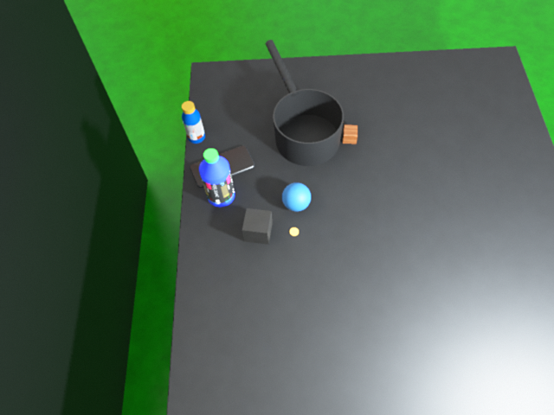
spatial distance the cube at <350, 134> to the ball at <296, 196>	24.1 cm.
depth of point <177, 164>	203.4 cm.
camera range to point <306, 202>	116.5 cm.
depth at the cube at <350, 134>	127.0 cm.
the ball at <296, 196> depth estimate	115.1 cm.
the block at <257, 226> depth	112.4 cm.
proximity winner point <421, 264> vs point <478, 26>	Point <421, 264>.
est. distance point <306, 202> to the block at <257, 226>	12.9 cm.
